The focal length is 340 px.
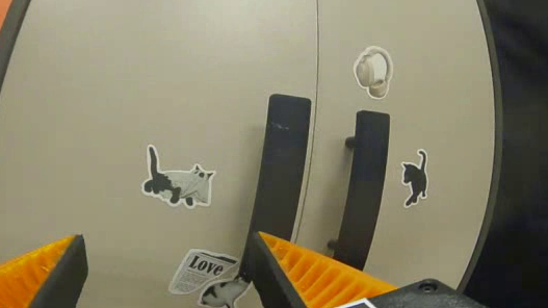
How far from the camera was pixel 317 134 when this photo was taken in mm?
260

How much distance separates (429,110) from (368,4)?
129mm

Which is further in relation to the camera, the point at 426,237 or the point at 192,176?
the point at 426,237

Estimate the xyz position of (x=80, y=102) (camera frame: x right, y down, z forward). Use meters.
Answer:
(-0.133, -0.037, 0.199)

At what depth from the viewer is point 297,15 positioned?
0.843ft

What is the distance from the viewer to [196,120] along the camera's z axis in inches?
8.96

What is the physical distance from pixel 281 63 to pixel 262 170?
0.324ft

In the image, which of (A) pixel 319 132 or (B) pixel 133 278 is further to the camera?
(A) pixel 319 132

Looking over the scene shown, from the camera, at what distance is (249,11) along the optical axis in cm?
24.2

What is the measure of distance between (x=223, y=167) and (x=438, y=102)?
226 mm

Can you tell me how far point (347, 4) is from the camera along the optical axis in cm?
27.5

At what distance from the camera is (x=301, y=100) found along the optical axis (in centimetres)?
22.0

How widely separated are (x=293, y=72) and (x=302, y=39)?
0.03m

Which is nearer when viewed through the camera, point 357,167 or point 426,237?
point 357,167

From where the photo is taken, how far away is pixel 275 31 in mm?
249

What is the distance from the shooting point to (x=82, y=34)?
198 millimetres

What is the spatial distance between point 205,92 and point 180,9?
7.7cm

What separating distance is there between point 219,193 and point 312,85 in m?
0.12

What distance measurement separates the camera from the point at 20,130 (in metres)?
0.18

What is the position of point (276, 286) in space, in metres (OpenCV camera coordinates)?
(0.005, 0.059, 0.123)

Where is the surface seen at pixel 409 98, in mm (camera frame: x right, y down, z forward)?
(130, -50, 293)
